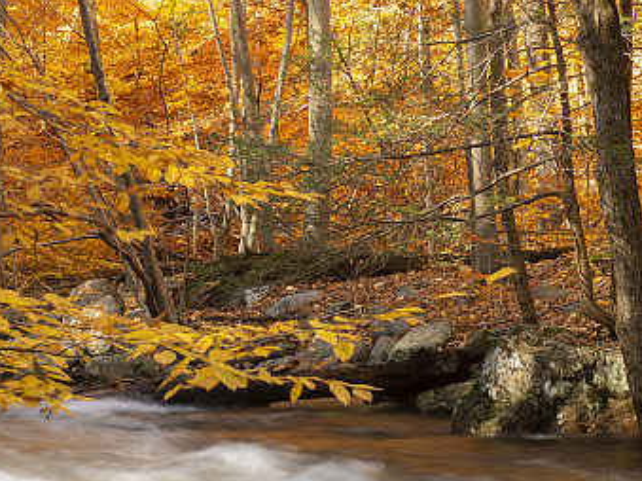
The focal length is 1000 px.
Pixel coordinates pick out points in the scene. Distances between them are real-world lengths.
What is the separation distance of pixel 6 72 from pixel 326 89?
630 centimetres

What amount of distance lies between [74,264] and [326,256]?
31.1 feet

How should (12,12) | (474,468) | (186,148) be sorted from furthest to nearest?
1. (12,12)
2. (474,468)
3. (186,148)

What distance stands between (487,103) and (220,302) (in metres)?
5.66

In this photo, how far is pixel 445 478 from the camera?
23.6ft

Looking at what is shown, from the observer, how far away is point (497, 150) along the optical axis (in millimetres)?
8711

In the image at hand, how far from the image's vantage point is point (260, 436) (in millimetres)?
8710

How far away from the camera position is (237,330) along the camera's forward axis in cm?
397

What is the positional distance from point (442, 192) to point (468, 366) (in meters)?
1.80

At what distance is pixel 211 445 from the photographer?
27.3 feet

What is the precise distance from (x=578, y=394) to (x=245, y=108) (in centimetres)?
728

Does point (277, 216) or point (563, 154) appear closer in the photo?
point (563, 154)

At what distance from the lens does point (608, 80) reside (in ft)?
22.7

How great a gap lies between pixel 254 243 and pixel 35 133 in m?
10.5

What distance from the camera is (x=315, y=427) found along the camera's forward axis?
30.1 ft

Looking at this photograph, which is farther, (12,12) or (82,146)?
(12,12)

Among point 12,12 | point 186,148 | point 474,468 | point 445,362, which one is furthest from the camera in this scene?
point 12,12

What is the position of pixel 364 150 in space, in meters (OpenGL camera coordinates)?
(0.43, 0.88, -9.77)

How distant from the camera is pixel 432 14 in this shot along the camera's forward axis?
1674cm

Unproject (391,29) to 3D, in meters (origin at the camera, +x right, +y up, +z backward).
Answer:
(1.27, 3.82, -17.96)

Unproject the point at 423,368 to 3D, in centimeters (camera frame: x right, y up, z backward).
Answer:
(99, -124, -966)

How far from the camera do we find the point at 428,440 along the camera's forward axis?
843 cm

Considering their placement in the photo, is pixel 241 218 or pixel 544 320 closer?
pixel 544 320
